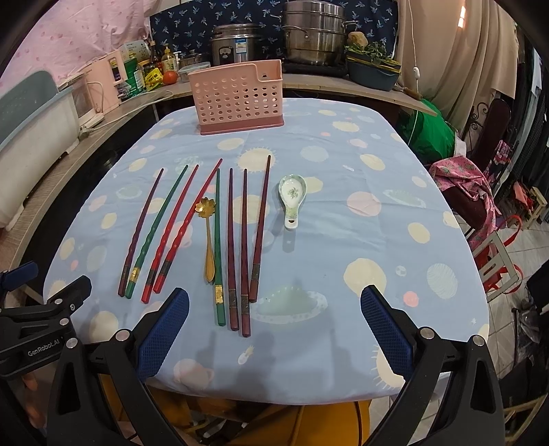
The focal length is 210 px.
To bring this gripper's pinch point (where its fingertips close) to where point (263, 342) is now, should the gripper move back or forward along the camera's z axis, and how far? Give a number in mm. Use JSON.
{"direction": "forward", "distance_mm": 40}

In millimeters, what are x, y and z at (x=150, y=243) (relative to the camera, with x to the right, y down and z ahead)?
(-161, 17, 239)

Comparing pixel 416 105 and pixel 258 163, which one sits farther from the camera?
pixel 416 105

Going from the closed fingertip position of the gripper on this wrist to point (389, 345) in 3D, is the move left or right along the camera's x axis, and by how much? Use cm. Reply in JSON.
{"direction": "right", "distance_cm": 4.8}

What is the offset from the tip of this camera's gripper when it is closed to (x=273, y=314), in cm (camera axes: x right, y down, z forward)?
(-0.4, 4.1, 5.7)

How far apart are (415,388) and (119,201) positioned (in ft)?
1.365

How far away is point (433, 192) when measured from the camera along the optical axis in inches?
11.34

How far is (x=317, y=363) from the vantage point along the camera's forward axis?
0.511ft

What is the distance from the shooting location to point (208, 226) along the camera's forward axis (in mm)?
254

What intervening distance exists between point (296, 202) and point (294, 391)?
213mm

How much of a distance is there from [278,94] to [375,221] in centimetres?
31.5

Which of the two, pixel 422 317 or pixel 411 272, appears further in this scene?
pixel 411 272

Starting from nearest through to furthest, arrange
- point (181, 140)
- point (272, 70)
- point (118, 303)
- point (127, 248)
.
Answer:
1. point (118, 303)
2. point (127, 248)
3. point (272, 70)
4. point (181, 140)

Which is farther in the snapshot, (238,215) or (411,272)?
(238,215)

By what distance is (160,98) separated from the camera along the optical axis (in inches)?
23.00

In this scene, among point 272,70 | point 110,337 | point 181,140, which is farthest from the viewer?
point 181,140

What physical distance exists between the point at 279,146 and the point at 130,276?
1.032 ft

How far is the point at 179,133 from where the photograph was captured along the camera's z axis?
1.434 ft

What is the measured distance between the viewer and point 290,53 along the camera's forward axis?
0.686 m

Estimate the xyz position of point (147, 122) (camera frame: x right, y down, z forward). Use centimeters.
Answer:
(-49.2, -41.1, 62.5)

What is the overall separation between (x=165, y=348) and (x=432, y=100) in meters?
1.584

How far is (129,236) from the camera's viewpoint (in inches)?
9.70

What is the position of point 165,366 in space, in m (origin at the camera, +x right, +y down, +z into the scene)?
(-0.104, 0.127, 0.149)

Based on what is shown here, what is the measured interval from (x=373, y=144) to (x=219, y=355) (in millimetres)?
433

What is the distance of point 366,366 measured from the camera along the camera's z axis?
150mm

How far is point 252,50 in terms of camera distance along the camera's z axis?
28.62 inches

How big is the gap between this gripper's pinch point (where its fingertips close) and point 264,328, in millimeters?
72
